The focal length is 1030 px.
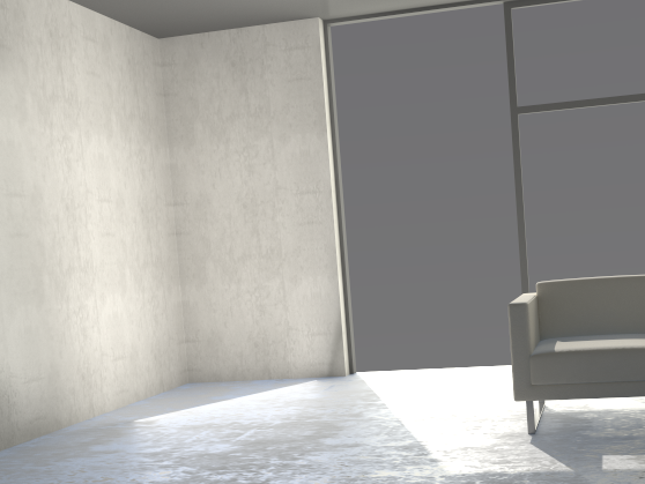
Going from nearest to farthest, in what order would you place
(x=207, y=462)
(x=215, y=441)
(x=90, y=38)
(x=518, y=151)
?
(x=207, y=462) < (x=215, y=441) < (x=90, y=38) < (x=518, y=151)

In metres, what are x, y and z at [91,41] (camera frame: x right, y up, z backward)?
(-1.43, 1.25, -6.55)

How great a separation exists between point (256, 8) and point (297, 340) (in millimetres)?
2273

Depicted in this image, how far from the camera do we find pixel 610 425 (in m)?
4.57

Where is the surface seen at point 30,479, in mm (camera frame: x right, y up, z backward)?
(-1256, -1025, -4382)

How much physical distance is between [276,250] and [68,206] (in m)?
1.71

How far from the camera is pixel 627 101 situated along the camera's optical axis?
22.4 ft

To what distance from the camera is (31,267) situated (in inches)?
222

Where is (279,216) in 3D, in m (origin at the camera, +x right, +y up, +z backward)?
(-0.31, 0.18, -7.30)

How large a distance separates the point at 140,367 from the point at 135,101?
1.81 metres

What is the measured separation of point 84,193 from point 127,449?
6.35ft

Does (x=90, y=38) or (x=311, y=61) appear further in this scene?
(x=311, y=61)

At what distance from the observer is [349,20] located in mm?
7271

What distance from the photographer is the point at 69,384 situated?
590 cm

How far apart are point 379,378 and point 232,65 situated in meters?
2.44

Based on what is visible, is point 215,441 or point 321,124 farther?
point 321,124

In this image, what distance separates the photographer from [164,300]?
724cm

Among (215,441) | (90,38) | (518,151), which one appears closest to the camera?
(215,441)

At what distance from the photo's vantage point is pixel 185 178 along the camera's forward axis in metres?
7.49

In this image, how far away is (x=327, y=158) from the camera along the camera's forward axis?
7204mm

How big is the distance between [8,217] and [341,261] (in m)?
2.57

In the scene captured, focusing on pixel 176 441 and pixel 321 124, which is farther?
pixel 321 124

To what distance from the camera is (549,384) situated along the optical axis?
4.47m
